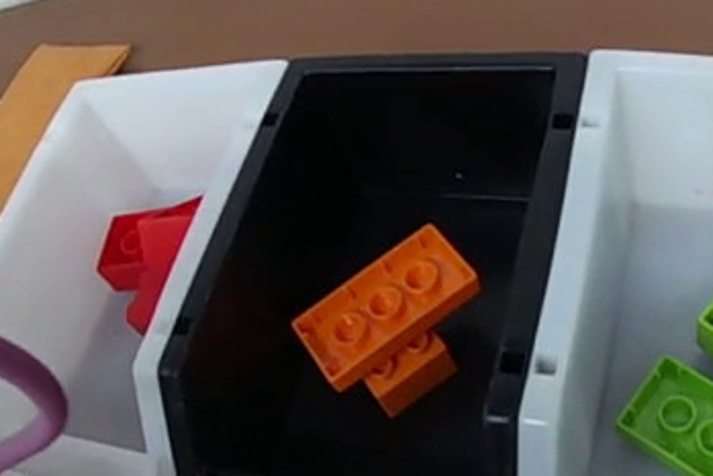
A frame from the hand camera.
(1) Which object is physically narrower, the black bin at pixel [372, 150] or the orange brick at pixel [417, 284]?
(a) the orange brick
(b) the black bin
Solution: a
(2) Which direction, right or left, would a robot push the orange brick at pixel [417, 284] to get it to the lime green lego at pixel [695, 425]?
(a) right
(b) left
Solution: a
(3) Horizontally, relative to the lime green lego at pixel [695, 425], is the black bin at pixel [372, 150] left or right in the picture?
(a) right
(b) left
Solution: b
